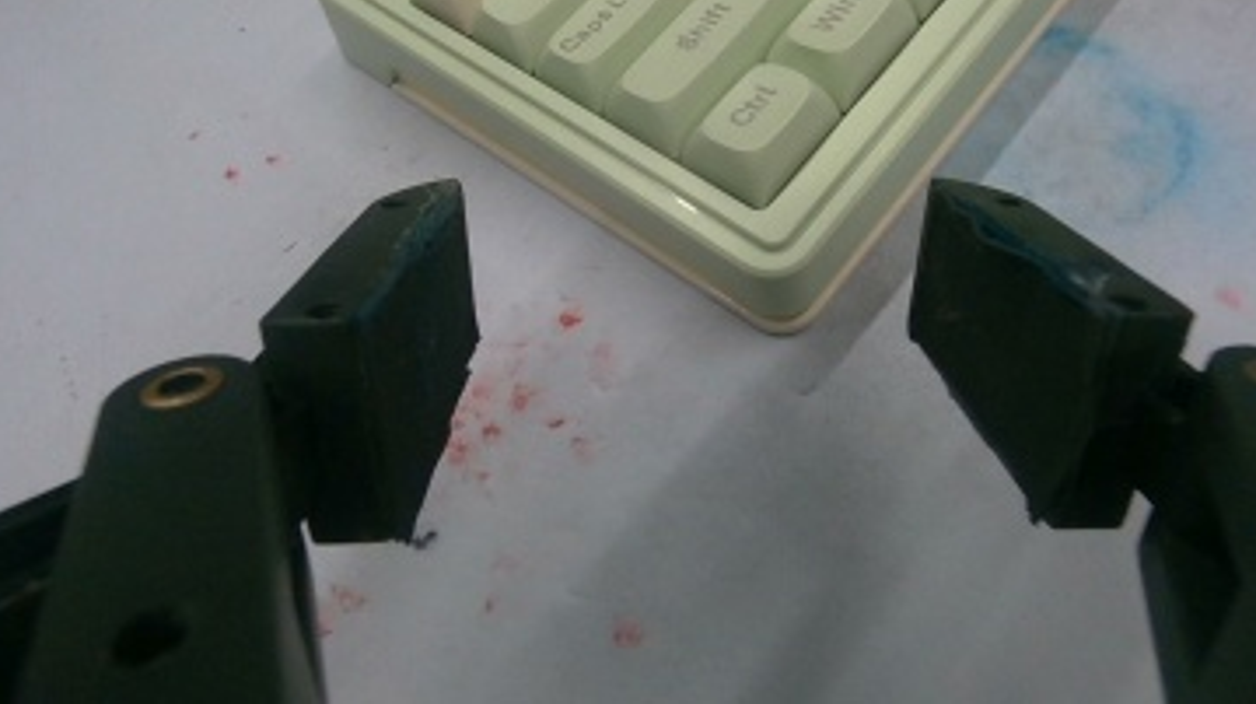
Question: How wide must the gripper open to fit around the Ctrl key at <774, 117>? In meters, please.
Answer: 0.022 m

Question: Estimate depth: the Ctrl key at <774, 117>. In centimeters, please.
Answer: 12.3 cm

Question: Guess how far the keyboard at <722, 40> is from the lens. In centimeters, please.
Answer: 13.2 cm

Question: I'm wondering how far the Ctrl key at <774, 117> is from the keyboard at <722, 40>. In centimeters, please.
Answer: 1.9 cm

